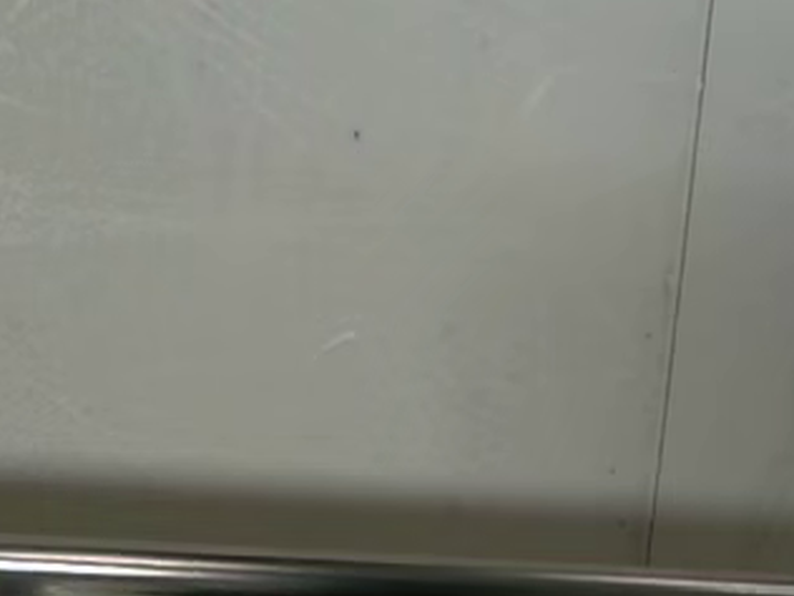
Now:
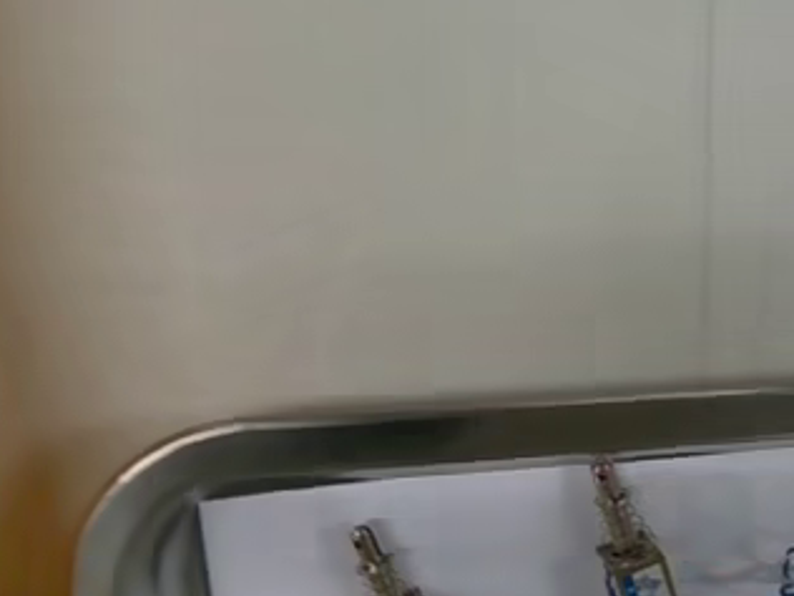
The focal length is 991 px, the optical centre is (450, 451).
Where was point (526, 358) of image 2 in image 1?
[226, 424]
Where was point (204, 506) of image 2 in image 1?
out of view
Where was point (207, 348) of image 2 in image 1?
out of view
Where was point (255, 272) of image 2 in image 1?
out of view
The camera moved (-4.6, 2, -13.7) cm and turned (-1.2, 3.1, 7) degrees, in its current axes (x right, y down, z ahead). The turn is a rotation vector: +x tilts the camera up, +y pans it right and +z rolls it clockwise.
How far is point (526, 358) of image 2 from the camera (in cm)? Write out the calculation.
Match in image 1: (226, 424)
Lens distortion: small
With the camera's turn undone = (226, 424) rotated by (1.2, -3.1, -7) degrees = (166, 434)
Shift in x = 166 − 526 = -360 px
Pixels from centre = 166 − 450 = -284 px
Depth = (focal length × move right − pixels from centre × move ahead) / shift = (991 × (-4.6) − (-284) × (-13.7)) / (-360) = (-4558.6 − 3890.8) / (-360) = -8449.4 / (-360) = 23.5 cm
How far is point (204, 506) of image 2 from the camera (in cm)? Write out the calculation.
Match in image 1: out of view, so can't triangulate
Estimated depth ≈ 22.8 cm
